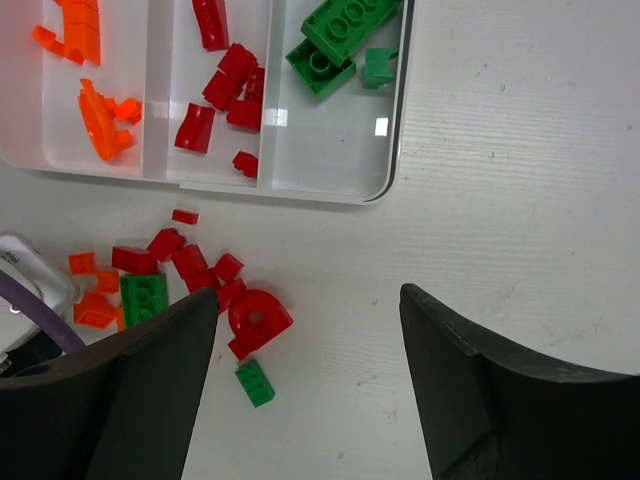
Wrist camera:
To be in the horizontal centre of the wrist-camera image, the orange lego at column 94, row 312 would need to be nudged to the right.
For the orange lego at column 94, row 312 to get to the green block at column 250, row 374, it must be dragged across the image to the right.
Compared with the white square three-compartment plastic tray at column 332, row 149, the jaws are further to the left in the image.
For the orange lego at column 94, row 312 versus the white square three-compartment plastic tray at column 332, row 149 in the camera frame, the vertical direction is down.
